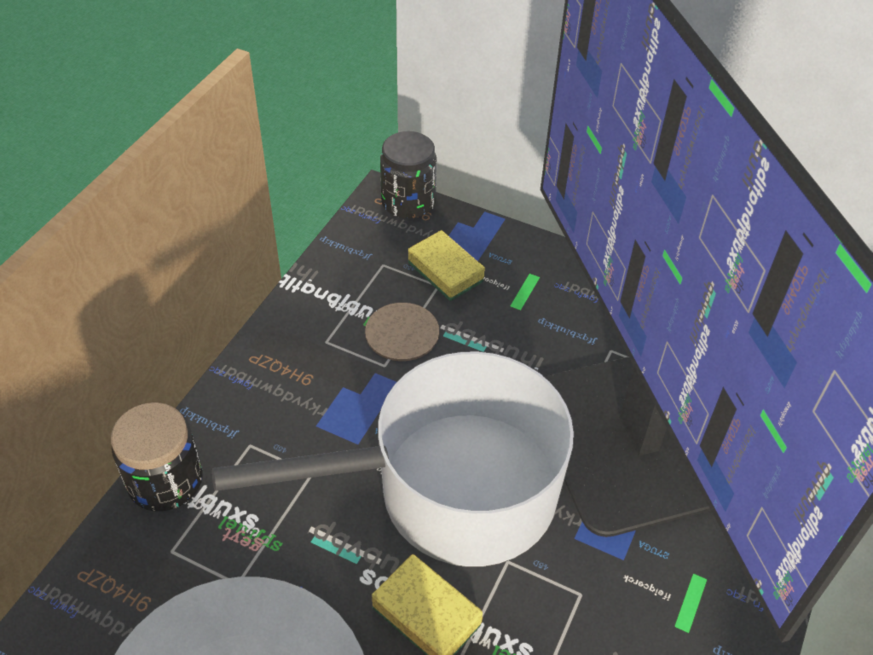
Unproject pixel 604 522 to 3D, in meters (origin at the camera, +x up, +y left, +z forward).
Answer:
(-0.210, -0.181, 1.071)

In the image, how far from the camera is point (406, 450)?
113.2 centimetres

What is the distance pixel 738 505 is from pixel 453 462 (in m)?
0.342

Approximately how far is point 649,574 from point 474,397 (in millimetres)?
271

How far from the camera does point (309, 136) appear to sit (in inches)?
112.64

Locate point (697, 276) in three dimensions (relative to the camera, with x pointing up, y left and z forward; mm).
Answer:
(45, -230, 876)

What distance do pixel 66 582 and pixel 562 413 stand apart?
0.541 meters

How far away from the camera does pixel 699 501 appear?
1090mm

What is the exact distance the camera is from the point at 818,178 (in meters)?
1.248

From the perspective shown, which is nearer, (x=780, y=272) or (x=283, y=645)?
(x=780, y=272)

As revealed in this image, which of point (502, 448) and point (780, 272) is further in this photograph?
point (502, 448)

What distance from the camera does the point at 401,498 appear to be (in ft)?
3.285

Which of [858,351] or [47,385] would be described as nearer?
[858,351]

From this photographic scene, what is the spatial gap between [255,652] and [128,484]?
22.4 cm

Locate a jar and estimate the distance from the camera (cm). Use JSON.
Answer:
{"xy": [408, 174], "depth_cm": 132.0}

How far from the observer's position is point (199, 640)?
981 mm

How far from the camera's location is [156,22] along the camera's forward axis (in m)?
3.218

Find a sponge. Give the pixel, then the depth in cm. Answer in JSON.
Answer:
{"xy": [446, 265], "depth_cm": 129.0}

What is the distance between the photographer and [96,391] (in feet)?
4.485
